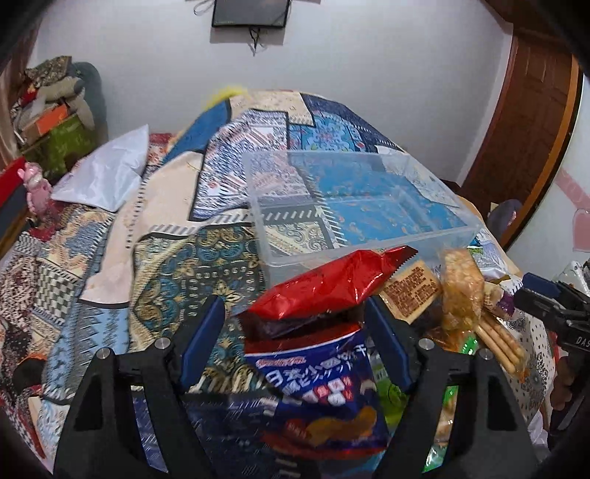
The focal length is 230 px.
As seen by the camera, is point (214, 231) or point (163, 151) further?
point (163, 151)

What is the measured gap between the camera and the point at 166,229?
0.244m

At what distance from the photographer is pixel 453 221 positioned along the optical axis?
9.66 inches

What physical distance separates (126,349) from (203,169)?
1.034ft

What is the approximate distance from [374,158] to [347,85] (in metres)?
1.227

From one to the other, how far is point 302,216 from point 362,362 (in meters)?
0.192

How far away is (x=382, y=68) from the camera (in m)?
1.072

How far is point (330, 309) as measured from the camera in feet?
0.385

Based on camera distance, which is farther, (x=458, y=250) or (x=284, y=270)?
(x=458, y=250)

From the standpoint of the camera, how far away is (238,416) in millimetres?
123

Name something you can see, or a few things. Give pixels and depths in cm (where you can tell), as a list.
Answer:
- wooden door (531, 111)
- white pillow (107, 177): 52.6 cm
- blue bag (317, 376): 11.1 cm
- red foil bag (332, 284): 12.4 cm
- clear plastic bin (369, 246)

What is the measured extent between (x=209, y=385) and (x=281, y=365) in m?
0.070

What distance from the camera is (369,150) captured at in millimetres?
507

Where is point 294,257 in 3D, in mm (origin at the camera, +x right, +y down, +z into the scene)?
(-1, 13, 147)

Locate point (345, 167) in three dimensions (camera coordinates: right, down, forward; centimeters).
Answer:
(6.8, -9.7, 29.8)

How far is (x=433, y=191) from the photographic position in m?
0.272

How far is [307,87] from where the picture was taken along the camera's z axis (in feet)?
3.779

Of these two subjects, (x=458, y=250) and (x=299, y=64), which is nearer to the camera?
(x=458, y=250)
